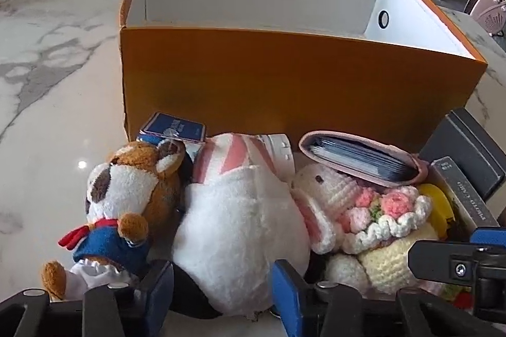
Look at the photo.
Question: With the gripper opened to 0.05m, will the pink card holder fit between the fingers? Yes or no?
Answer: yes

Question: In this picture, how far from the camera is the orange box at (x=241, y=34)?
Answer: 0.233m

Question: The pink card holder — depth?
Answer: 0.225m

